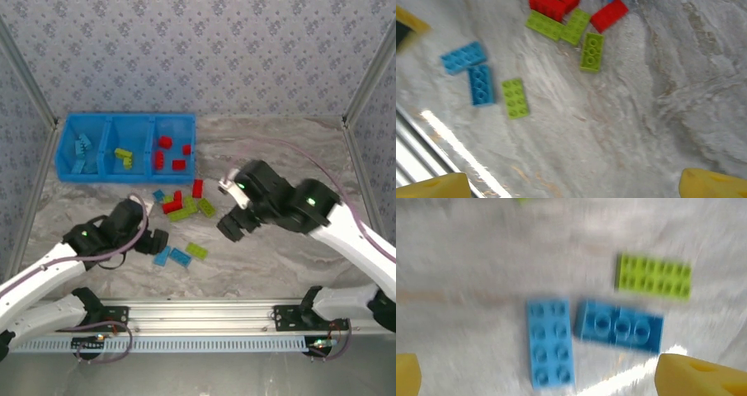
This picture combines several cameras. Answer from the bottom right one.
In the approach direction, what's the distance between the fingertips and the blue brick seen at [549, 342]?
approx. 3.6in
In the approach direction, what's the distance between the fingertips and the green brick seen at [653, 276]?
approx. 5.4in
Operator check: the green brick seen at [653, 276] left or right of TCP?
right
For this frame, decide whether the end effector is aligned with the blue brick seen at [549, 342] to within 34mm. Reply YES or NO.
NO
